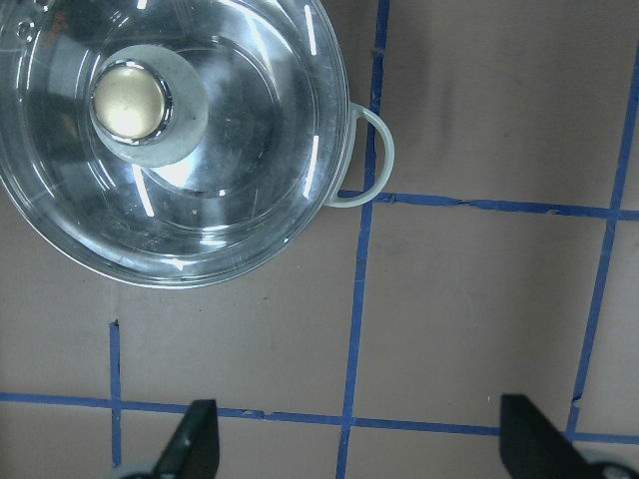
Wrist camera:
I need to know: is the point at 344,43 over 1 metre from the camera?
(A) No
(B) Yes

(A) No

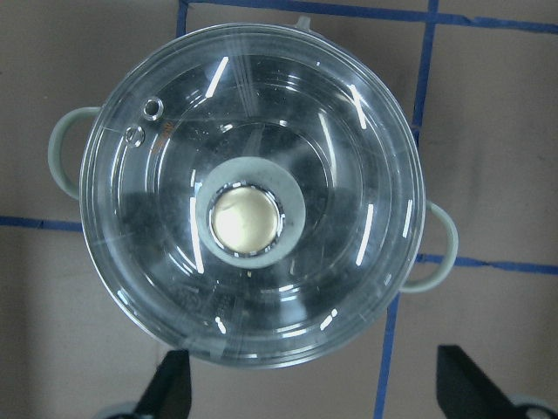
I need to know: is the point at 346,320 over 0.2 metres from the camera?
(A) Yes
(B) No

(A) Yes

